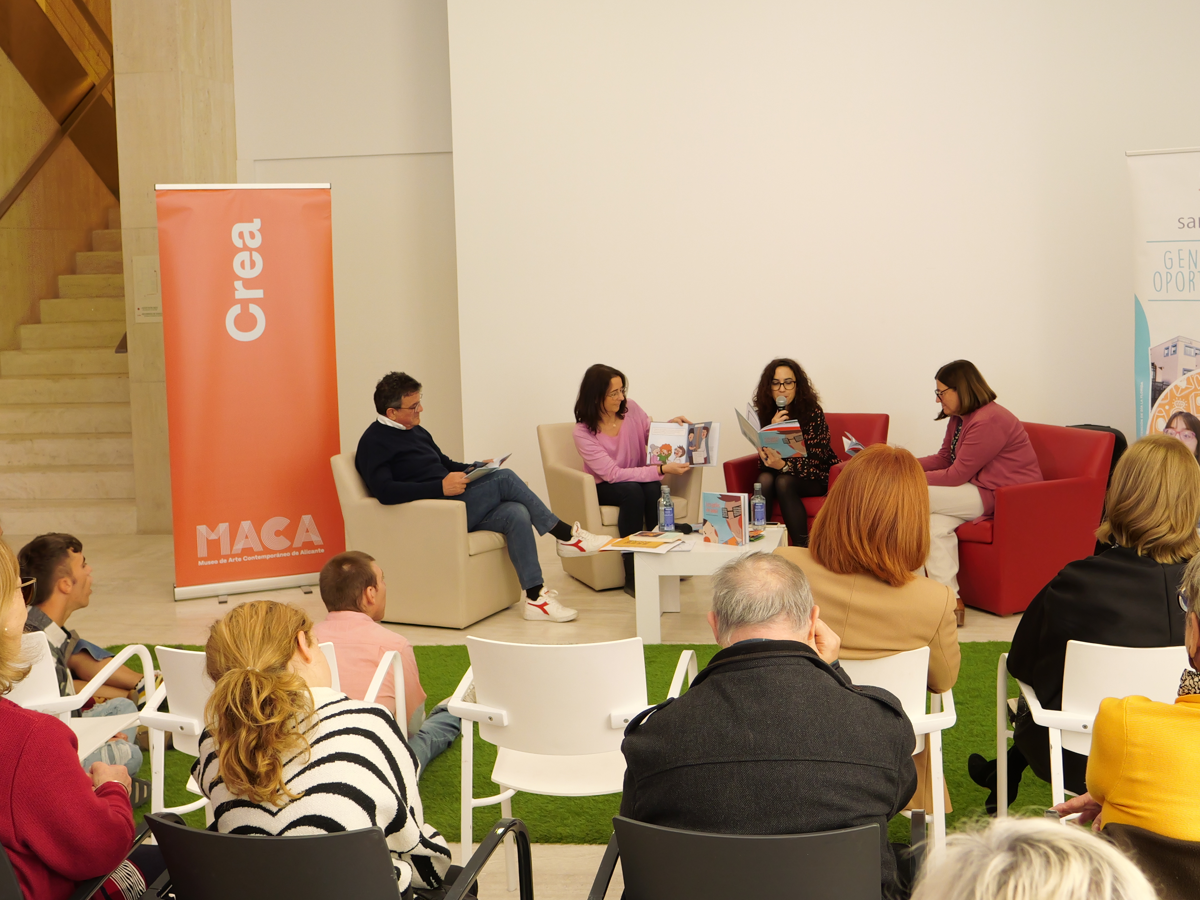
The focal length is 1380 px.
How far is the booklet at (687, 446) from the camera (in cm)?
680.0
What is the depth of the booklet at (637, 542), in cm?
599.2
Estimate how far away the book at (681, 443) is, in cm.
680.0
